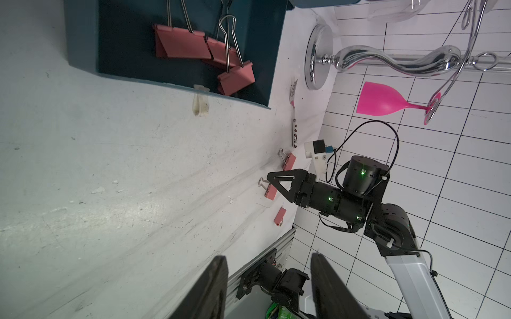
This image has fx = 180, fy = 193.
### How far left or right of the fingertips is the fork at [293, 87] (inches)? Tell me briefly.
Roughly 2.8 inches to the right for the fork.

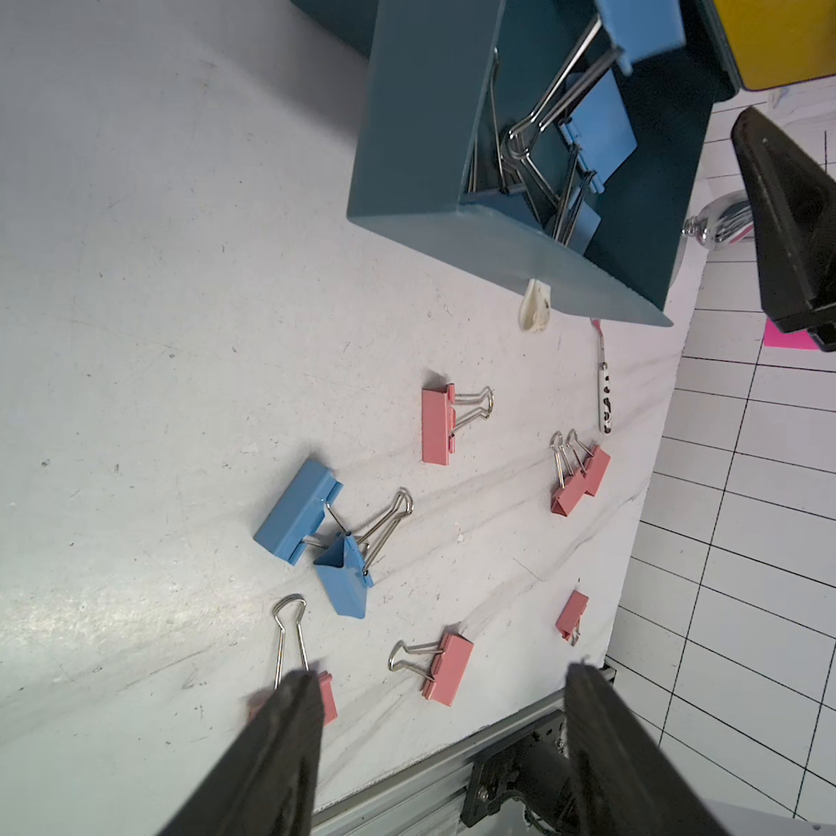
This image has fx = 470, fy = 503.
### How far left or right of the fingertips is the small blue clip at [292, 520] (inches)? Reply in plain English.
Roughly 2.9 inches to the left for the small blue clip at [292, 520].

